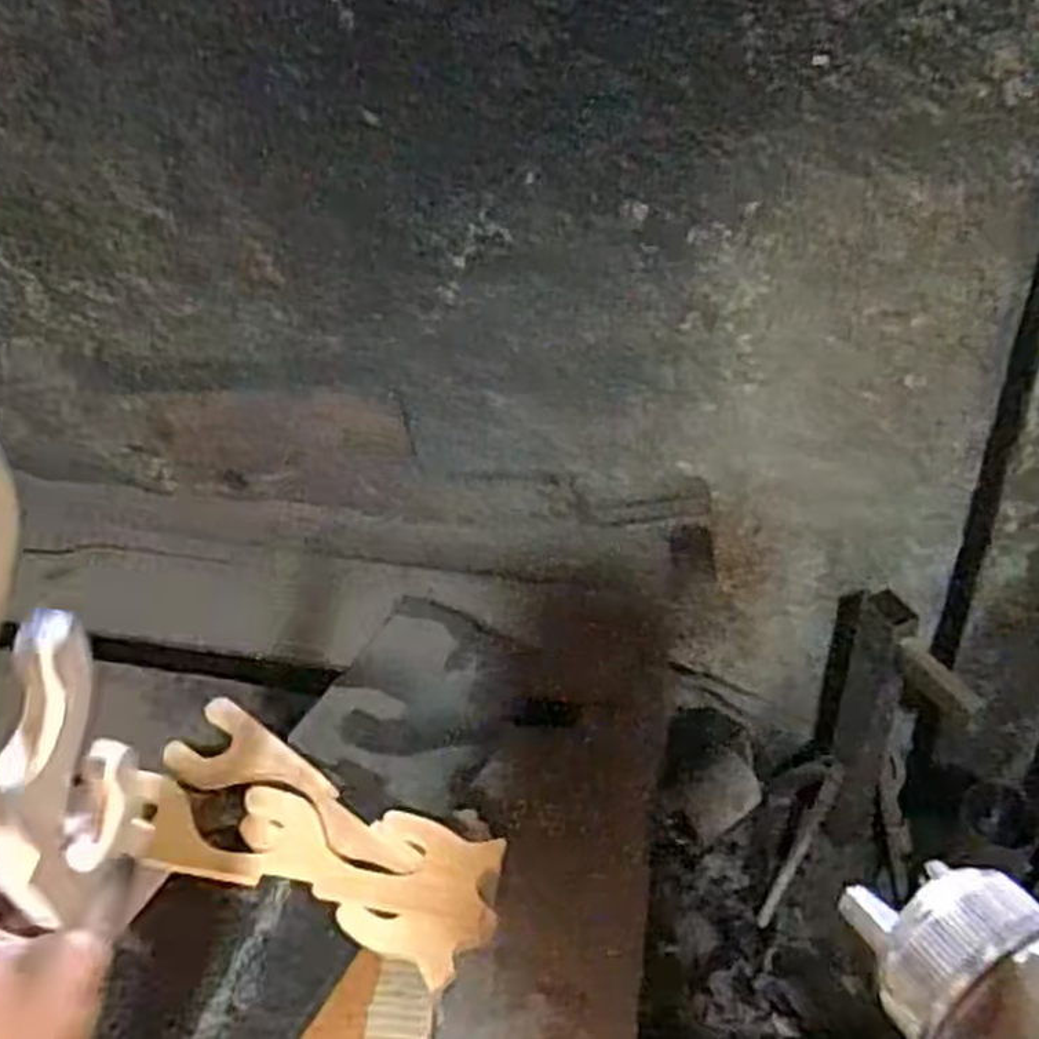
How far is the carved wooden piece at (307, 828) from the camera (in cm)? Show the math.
Endpoints: (172, 742), (487, 940)
Actual span ≈ 28.1 cm
Span in pixels = √((487 − 172)² + (940 − 742)²) = 372 px
Focal length ≈ 1020 px
Depth = focal length × actual span / span in pixels = 1020 × 28.1 / 372 = 77.0 cm
